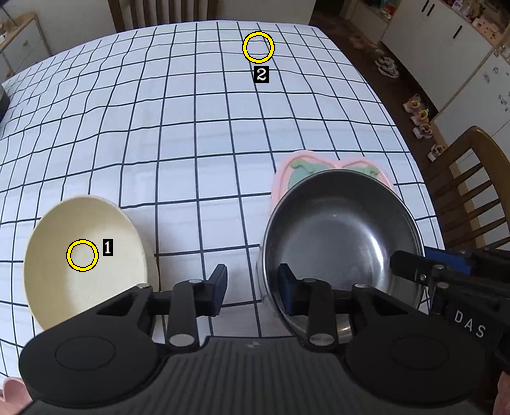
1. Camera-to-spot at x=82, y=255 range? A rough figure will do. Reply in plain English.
Relative to the camera, the spot at x=82, y=255 sits at a depth of 175 mm.
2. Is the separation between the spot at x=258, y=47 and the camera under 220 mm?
no
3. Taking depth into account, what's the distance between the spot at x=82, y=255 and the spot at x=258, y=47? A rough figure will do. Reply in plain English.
The vector from the spot at x=82, y=255 to the spot at x=258, y=47 has a length of 371 mm.
